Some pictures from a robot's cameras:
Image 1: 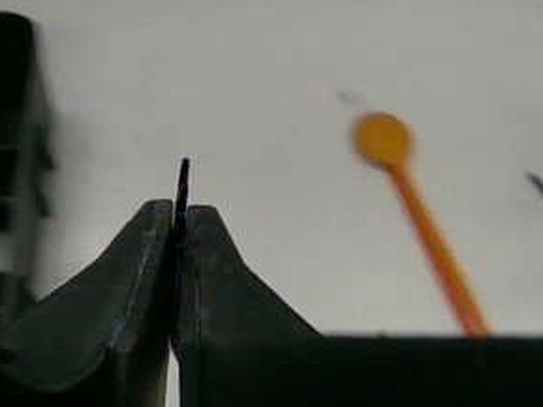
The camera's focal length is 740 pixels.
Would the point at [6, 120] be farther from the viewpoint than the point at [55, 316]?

Yes

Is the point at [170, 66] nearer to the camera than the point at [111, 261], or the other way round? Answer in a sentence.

I'd say the point at [111, 261].

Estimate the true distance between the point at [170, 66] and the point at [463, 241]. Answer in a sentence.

I'd say 23.9 cm.

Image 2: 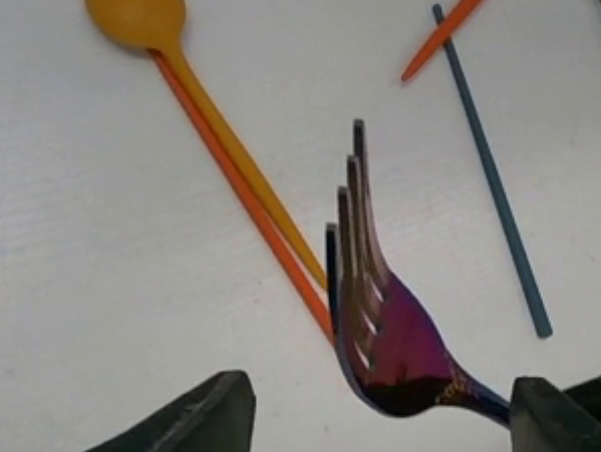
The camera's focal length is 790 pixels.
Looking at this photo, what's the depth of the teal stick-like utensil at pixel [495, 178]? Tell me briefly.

Roughly 41.3 cm from the viewpoint.

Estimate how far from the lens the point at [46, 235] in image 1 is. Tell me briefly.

Depth: 47.3 cm.

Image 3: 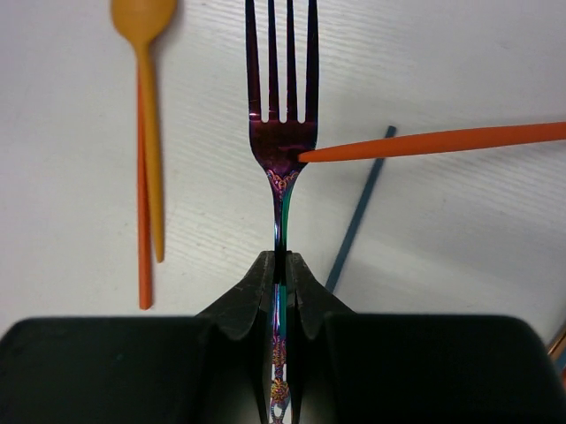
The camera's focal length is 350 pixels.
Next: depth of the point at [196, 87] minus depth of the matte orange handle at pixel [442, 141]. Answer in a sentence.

The point at [196, 87] is farther by 3.1 cm.

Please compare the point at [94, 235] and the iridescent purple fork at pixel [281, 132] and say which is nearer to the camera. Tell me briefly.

The iridescent purple fork at pixel [281, 132], it seems.

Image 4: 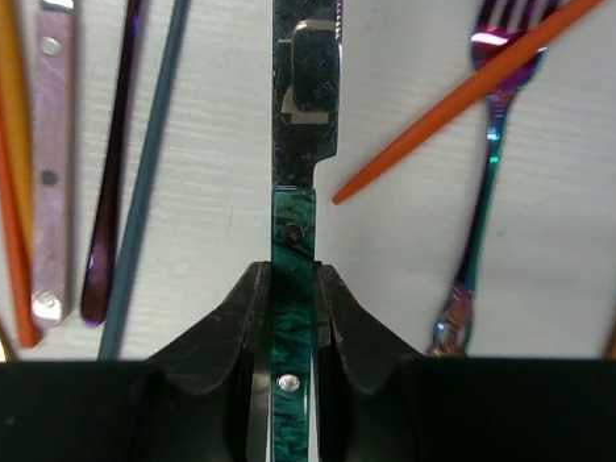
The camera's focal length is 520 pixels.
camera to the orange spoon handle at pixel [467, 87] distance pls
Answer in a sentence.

The orange spoon handle at pixel [467, 87] sits about 17.9 cm away.

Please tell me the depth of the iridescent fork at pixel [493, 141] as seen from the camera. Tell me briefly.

Around 18.8 cm.

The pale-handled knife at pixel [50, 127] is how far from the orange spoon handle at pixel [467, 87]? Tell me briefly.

Best guess: 14.9 cm.

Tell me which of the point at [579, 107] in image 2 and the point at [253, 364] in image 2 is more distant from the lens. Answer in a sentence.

It would be the point at [579, 107] in image 2.

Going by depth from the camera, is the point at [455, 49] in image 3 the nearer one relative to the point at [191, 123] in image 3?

Yes

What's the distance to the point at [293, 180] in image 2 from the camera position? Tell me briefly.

Around 38.1 cm.

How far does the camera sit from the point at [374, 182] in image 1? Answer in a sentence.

It's roughly 51.8 cm from the lens.

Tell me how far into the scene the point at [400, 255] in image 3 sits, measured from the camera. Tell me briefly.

Around 19.0 cm.

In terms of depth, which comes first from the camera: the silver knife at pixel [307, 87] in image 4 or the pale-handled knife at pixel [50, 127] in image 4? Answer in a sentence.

That's the silver knife.

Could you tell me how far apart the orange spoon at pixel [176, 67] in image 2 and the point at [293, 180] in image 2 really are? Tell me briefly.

Estimated: 7.2 cm.

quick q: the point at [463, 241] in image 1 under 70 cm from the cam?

Yes

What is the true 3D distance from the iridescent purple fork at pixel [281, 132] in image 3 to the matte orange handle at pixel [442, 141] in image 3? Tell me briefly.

Close to 8.6 cm.

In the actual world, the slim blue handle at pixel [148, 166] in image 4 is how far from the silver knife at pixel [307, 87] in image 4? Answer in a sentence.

It comes to 9.0 cm.

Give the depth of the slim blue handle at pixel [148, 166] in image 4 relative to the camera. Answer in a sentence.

It's roughly 18.7 cm from the lens.

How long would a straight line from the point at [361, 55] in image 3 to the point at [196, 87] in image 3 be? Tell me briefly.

Best guess: 9.2 cm.

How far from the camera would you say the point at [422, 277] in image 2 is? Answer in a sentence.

It's about 39.3 cm away.

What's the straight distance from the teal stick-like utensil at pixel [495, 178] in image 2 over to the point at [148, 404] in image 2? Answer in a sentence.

They're about 20.9 cm apart.

